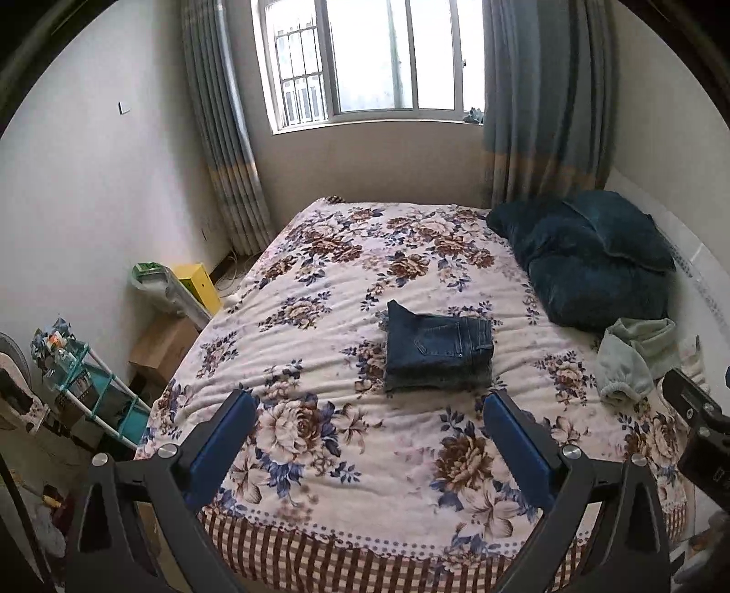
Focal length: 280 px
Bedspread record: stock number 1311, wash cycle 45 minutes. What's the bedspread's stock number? The bedspread's stock number is 1311.
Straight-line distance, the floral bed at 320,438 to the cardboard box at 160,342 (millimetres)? 1076 millimeters
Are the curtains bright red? No, they're mostly grey-blue.
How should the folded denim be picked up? Grip it through all its layers and lift slowly so it stays folded.
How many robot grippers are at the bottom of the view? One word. Two
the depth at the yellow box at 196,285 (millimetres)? 1307 millimeters
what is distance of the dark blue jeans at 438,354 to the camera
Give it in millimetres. 594 millimeters
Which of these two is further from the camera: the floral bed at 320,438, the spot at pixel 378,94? the spot at pixel 378,94
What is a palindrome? A palindrome is a word or phrase that reads the same forwards and backwards.
